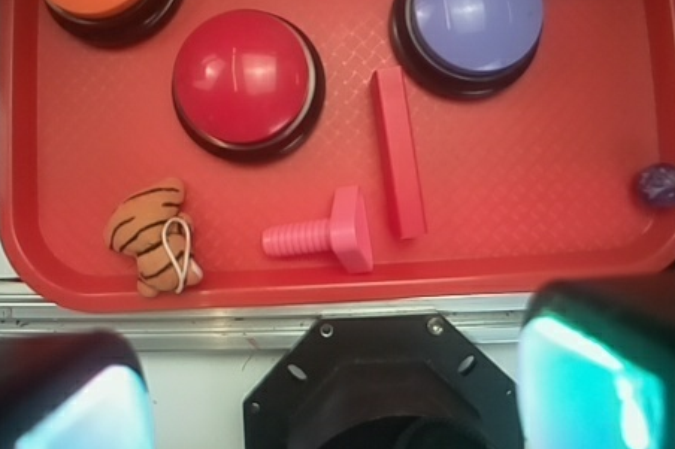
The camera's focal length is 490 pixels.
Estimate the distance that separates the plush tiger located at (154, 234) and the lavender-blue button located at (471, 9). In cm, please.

20.8 centimetres

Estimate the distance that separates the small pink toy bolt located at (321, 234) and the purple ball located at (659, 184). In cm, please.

19.9 centimetres

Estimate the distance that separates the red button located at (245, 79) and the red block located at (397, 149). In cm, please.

8.8 centimetres

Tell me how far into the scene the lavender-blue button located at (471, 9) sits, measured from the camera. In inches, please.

10.4 inches

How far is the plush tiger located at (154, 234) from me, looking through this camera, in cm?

25.7 centimetres

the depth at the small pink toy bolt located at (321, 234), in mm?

268 millimetres

